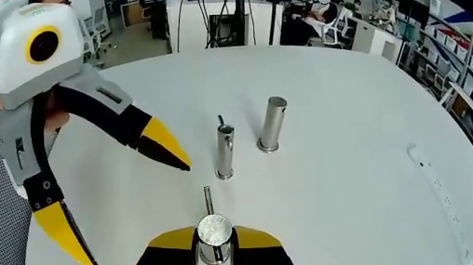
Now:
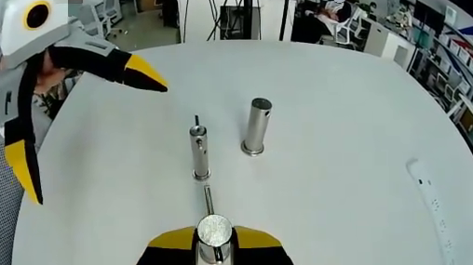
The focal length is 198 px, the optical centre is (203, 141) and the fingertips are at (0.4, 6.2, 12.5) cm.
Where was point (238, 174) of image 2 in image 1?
[256, 171]
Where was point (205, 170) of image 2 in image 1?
[228, 169]
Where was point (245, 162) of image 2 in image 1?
[262, 159]
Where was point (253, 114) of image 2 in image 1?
[269, 112]
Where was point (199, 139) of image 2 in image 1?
[228, 137]
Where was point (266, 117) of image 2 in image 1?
[282, 114]
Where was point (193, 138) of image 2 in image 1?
[222, 135]
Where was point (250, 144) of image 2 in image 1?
[266, 142]
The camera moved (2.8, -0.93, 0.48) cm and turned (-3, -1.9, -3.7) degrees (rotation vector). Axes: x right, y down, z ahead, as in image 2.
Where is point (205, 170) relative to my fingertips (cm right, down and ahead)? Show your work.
In image 1: (228, 169)
Lens distortion: small
With the camera's turn undone = (228, 169) rotated by (3, 1.9, 3.7) degrees = (233, 160)
Parallax in x = 233 - 205 = 28 px
Pixels from centre = 233 - 203 = 30 px
Depth = (focal length * move right - pixels from centre * move ahead) / parallax = (198 * 2.8 - 30 * 0.48) / 28 = (554.4 - 14.4) / 28 = 540 / 28 = 19.3 cm
Right of the camera = (x - centre x) * depth / focal length = (205 - 203) * 19.3 / 198 = 0.2 cm
Down from the camera = (y - centre y) * depth / focal length = (170 - 141) * 19.3 / 198 = 2.8 cm
Offset = (right, down, depth) - fingertips = (0.2, 2.8, 19.3) - (0.4, 6.2, 12.5) = (-0.2, -3.4, 6.8) cm
Would closing now pinch that exact spot? no
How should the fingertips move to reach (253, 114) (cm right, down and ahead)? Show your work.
In image 1: (269, 112)
Lens distortion: too large to triangulate
Estimated depth ≈ 18.2 cm
Right of the camera = (x - centre x) * depth / focal length = (253 - 203) * 18.2 / 198 = 4.6 cm
Down from the camera = (y - centre y) * depth / focal length = (114 - 141) * 18.2 / 198 = -2.5 cm
Offset = (right, down, depth) - fingertips = (4.6, -2.5, 18.2) - (0.4, 6.2, 12.5) = (4.2, -8.7, 5.7) cm
Would closing now pinch that exact spot? no
